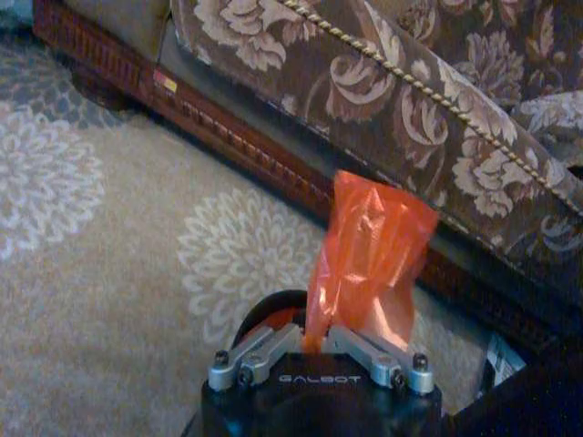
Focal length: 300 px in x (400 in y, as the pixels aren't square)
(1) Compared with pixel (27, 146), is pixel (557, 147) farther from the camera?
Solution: Yes.
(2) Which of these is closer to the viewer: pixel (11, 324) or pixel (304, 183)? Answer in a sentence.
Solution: Pixel (11, 324) is in front.
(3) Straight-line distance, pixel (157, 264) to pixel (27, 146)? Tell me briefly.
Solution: Around 33.2 cm, point to point.
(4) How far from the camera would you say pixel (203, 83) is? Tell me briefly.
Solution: 72.4 cm from the camera.
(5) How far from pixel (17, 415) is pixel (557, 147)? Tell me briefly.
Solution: Close to 140.2 cm.
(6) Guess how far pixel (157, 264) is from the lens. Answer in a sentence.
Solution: It's about 61.4 cm away.
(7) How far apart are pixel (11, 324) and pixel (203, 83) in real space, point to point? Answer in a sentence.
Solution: I get 50.7 cm.
